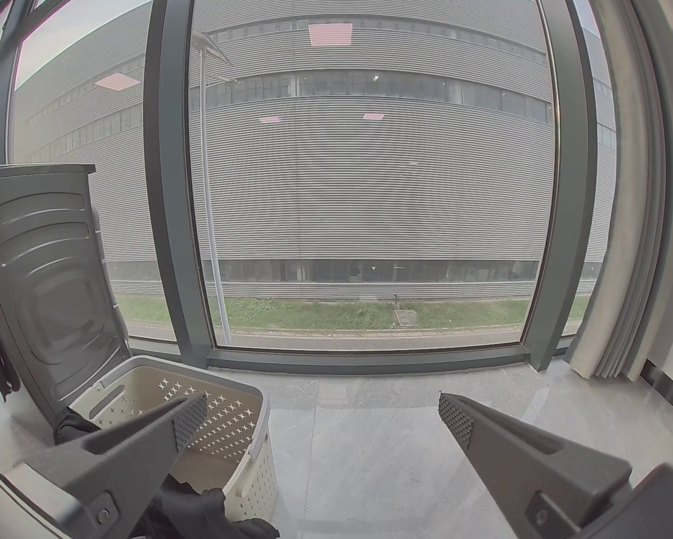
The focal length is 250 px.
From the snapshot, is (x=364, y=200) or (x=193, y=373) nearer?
(x=193, y=373)

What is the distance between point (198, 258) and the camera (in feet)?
2.82

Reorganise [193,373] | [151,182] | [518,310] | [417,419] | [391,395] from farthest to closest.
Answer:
[518,310]
[391,395]
[417,419]
[151,182]
[193,373]

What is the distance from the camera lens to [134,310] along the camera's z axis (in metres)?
0.93

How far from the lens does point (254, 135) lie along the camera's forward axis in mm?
737

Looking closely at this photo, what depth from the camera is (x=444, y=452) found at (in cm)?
59.3

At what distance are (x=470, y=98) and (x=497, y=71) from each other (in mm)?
178

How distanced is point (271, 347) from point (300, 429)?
0.38 meters

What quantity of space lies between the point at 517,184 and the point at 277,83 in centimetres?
93.0

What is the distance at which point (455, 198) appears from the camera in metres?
0.82

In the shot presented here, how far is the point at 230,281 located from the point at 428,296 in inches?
29.95

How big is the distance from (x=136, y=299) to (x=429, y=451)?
50.35 inches

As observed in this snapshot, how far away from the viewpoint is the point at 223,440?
1.615ft

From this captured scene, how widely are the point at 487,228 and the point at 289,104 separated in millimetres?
823

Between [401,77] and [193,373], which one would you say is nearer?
[193,373]

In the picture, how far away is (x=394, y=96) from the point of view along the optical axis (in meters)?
0.71

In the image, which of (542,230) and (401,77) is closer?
(401,77)

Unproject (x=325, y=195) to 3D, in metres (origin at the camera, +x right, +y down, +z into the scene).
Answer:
(-0.036, -0.247, 0.808)

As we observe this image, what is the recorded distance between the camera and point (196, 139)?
73.1 centimetres

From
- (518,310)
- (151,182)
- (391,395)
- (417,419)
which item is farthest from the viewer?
(518,310)

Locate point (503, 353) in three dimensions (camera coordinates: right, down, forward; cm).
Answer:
(73.6, 36.5, 95.2)

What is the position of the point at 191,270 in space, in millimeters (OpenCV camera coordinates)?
(-528, 4, 818)

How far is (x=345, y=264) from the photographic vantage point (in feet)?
2.90
